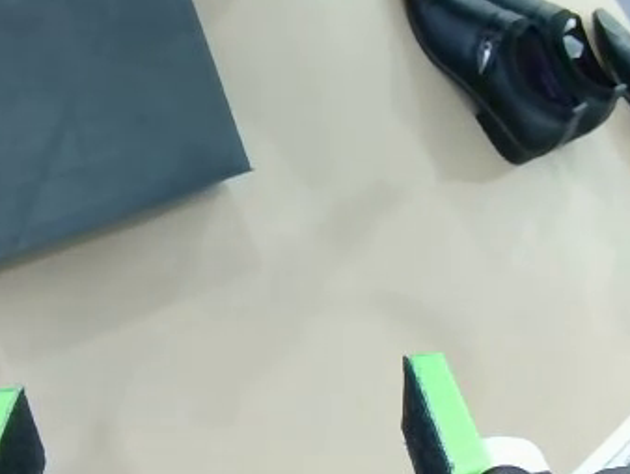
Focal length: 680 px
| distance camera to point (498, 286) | 65.7 centimetres. |
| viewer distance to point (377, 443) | 55.0 centimetres. |
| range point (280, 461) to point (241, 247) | 17.7 centimetres. |
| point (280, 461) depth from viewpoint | 51.1 centimetres. |
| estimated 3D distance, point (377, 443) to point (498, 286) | 20.6 centimetres. |
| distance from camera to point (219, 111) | 50.2 centimetres. |
